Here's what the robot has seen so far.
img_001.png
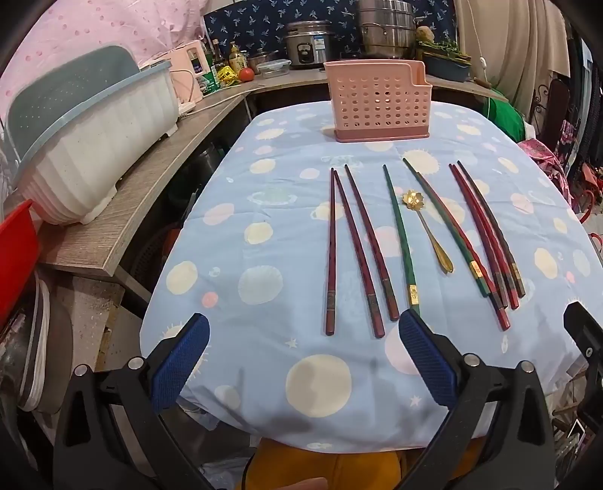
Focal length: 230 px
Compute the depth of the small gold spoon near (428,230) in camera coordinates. 23.2 centimeters.
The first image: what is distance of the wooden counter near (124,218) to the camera 24.1 centimeters.
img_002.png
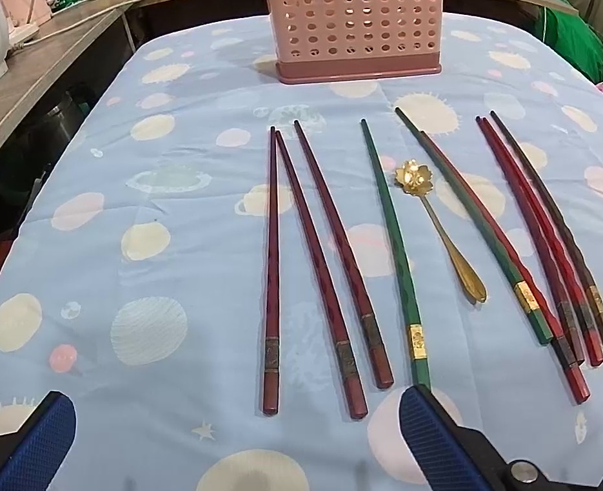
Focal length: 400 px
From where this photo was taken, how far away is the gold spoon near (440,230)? 24.9 centimeters.
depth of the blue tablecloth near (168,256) 24.5 centimeters.
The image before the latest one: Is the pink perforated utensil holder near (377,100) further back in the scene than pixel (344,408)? Yep.
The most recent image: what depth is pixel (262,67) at 42.7 centimeters.
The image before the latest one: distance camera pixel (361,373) 15.8 centimeters.
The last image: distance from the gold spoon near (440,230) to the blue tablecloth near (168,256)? 17.7 centimeters.
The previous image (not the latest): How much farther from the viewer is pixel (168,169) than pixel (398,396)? 17.1 centimeters.
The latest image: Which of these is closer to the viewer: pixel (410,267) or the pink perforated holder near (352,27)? Pixel (410,267).
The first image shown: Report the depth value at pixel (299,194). 30.6 centimeters.
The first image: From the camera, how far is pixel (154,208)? 64.3 centimeters.
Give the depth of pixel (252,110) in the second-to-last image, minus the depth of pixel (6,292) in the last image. 61.7 centimeters.
